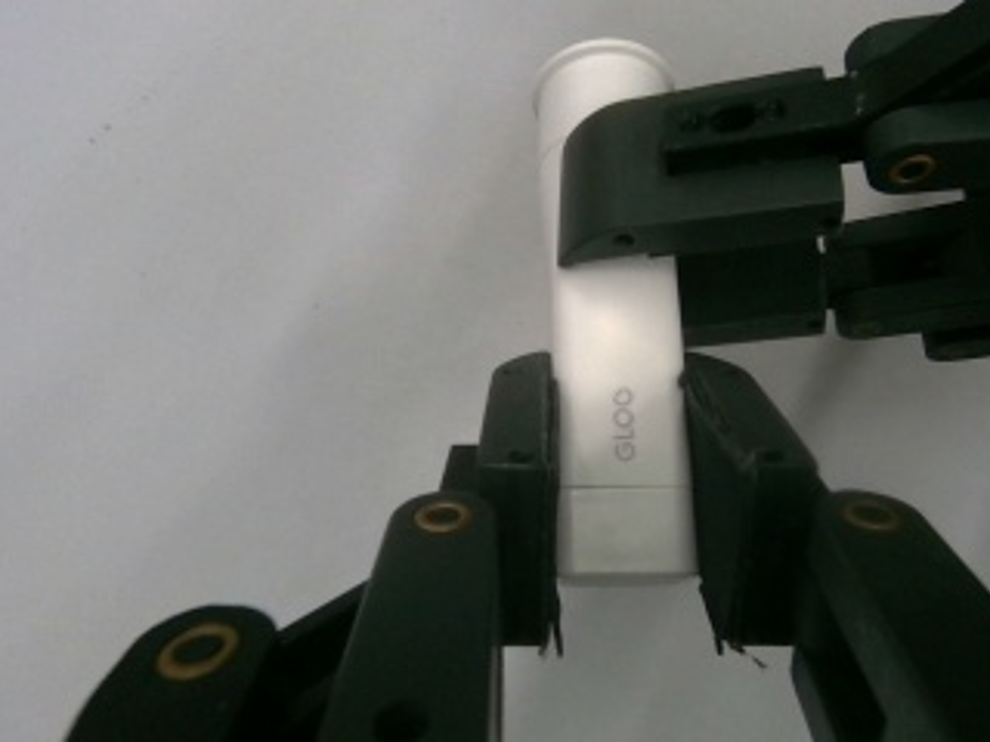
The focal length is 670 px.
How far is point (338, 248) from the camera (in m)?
0.20
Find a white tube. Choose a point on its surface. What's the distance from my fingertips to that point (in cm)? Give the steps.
Where the fingertips would meet: at (602, 415), depth ≈ 11.4 cm
White tube: at (623, 459), depth ≈ 9.0 cm
Forward = object depth − fingertip depth = 9.0 − 11.4 = -2.4 cm
Right of the fingertips ≈ 0.1 cm
Down from the fingertips ≈ 0.4 cm
Straight-line distance = √(forward² + right² + down²) = √((-2.4)² + 0.1² + 0.4²) = 2.4 cm
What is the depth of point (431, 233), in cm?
20.6
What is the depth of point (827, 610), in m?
0.07
